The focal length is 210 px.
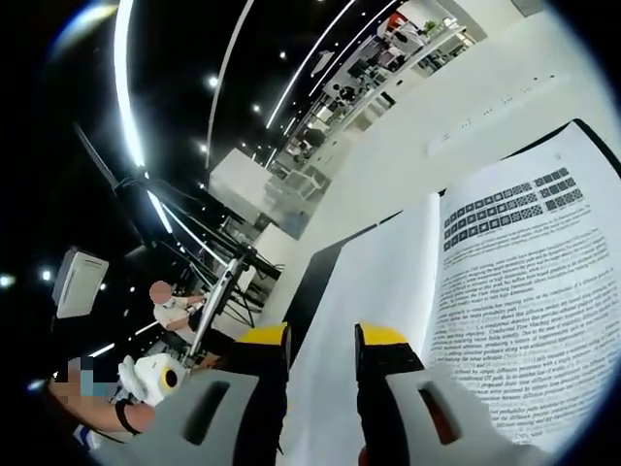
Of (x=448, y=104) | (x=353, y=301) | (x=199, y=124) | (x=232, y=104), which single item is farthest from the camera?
(x=232, y=104)

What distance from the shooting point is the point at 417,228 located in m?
0.20

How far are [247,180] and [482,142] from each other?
459.8 centimetres

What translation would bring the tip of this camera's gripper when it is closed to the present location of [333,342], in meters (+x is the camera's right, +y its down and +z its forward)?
(0.013, 0.057, 0.086)

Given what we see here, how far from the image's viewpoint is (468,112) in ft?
0.73

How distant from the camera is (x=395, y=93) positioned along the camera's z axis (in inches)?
63.48

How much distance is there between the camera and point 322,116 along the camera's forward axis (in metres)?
4.41

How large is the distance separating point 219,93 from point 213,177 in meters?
1.97

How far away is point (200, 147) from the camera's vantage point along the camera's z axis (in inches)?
128.51

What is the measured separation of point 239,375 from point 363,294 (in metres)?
0.18

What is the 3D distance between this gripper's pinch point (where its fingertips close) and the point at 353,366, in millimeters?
74

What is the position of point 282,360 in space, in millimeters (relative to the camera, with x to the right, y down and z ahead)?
(-15, 51, 74)

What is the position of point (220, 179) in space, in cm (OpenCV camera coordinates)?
(-215.2, -129.3, 404.6)

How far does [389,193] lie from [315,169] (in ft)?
9.13

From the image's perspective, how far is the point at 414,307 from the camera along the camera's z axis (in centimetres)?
14.7

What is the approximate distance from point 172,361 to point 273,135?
5.49m

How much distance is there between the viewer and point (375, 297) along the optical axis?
0.20 metres

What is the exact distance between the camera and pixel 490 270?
0.333ft

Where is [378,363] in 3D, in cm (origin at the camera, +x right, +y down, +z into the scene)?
(2.5, 5.3, 7.2)

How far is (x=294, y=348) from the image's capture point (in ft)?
0.89

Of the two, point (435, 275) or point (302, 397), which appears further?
point (302, 397)

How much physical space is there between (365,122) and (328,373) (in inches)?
118.07

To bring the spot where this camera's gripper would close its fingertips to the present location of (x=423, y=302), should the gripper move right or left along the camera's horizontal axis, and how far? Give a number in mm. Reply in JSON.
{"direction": "right", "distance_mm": 80}

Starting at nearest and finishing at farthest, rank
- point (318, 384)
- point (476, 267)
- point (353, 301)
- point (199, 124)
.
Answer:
point (476, 267)
point (318, 384)
point (353, 301)
point (199, 124)

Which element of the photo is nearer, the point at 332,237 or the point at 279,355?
the point at 279,355

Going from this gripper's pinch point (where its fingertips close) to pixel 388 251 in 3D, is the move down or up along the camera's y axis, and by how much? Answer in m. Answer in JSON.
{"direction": "up", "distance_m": 0.045}

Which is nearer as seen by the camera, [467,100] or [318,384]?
[318,384]
